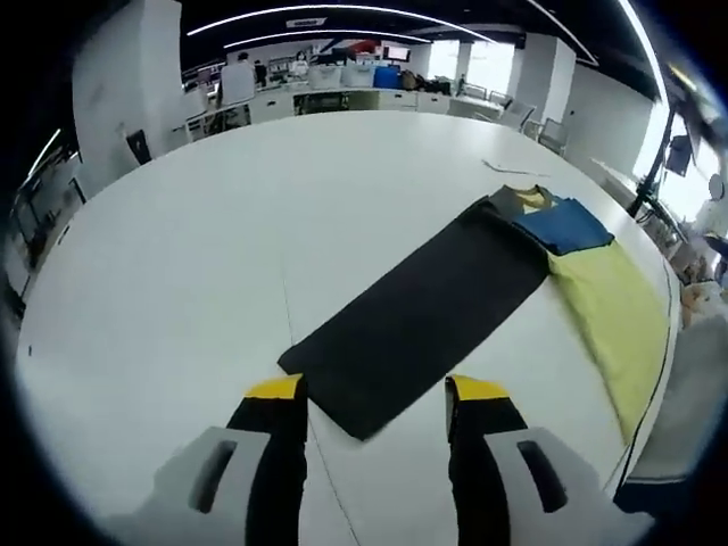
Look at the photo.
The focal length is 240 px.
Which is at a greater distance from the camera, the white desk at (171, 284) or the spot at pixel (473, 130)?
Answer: the spot at pixel (473, 130)
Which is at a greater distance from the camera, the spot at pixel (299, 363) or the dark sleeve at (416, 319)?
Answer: the dark sleeve at (416, 319)
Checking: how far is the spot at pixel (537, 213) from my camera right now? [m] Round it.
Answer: 0.33 meters
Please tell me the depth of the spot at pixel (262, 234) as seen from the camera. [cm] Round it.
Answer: 25 centimeters
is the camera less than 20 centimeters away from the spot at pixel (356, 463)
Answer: yes
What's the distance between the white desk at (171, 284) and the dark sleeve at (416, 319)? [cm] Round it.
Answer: 26 centimeters
